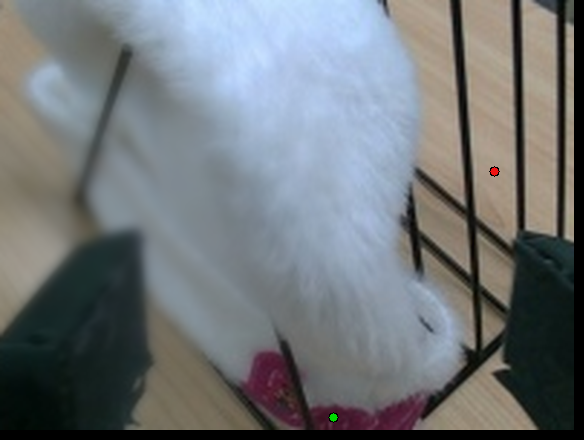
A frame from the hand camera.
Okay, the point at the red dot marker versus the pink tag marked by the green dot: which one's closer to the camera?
the pink tag marked by the green dot
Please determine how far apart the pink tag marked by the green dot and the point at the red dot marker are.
0.195 metres
